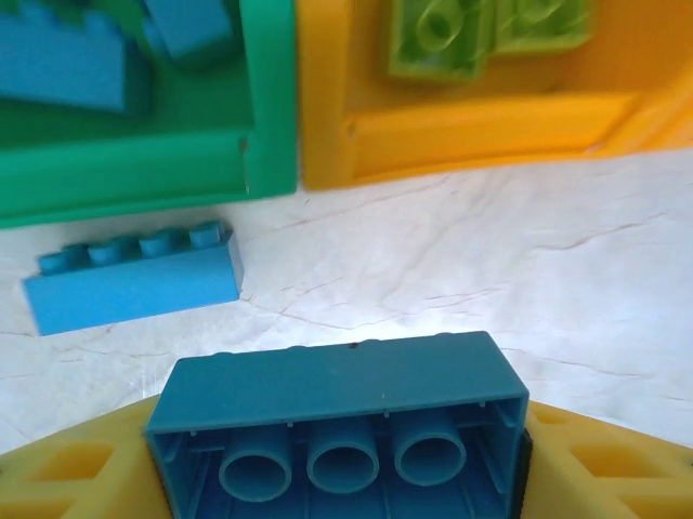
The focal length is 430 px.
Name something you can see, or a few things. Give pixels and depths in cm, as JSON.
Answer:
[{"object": "blue lego", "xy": [337, 423], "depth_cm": 7.5}]

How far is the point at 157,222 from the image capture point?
0.16 m

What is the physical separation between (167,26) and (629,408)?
26.7 centimetres

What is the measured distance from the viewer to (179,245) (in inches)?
5.59

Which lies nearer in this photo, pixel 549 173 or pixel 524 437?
pixel 524 437

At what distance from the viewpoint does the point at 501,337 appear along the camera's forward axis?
0.20 metres

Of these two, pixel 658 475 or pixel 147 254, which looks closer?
pixel 658 475

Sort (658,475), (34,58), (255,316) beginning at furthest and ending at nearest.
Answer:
(255,316), (34,58), (658,475)

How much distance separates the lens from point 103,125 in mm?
131

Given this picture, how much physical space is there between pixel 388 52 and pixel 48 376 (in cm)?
17.8

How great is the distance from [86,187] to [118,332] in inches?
2.78

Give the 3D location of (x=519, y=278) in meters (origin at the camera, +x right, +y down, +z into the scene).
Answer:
(0.081, 0.008, 0.192)

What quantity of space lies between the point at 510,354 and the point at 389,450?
13.6cm

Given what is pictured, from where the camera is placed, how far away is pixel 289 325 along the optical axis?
0.18m

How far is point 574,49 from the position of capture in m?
0.16

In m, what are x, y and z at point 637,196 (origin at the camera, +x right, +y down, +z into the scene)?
(0.136, -0.030, 0.193)

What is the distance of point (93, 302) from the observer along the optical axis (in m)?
0.13

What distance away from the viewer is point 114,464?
0.208 feet
